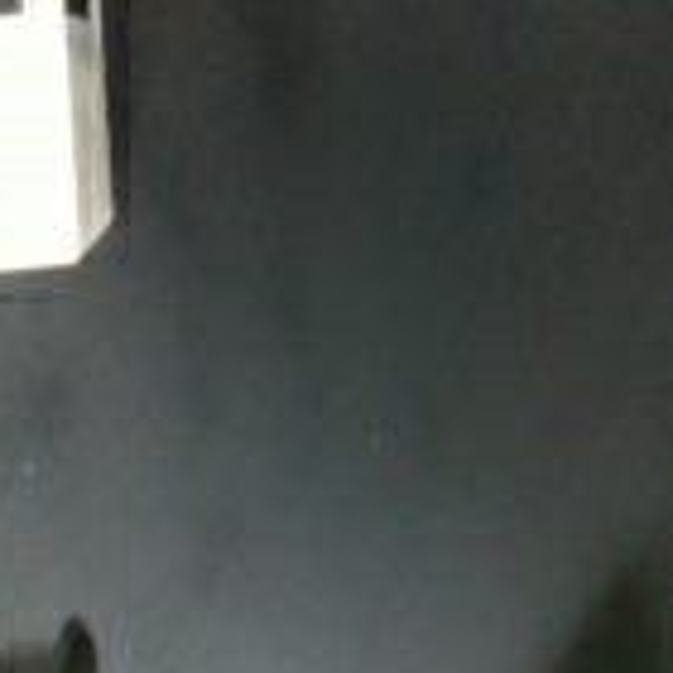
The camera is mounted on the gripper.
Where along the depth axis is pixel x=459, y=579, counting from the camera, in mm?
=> About 160mm.
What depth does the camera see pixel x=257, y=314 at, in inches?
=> About 6in.
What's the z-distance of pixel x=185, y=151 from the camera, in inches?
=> About 6in.
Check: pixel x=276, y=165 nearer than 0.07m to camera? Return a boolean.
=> False
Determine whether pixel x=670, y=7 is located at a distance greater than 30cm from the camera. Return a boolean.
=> False
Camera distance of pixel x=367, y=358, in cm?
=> About 15cm.
